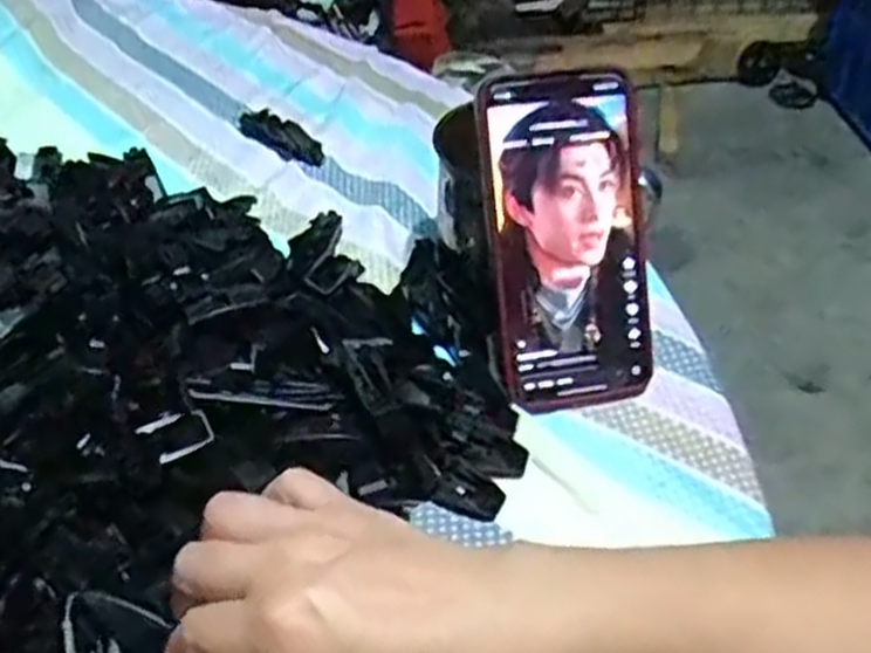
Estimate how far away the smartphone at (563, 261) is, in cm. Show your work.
Opposite edges: (552, 72), (580, 407)
Actual size across the line of sight ≈ 16.1 cm
Size in the image = √((580 − 552)² + (407 − 72)²) = 336 px
Focal length ≈ 930 px
Depth = focal length × actual size ÷ size in the image = 930 × 16.1 ÷ 336 = 44.6 cm
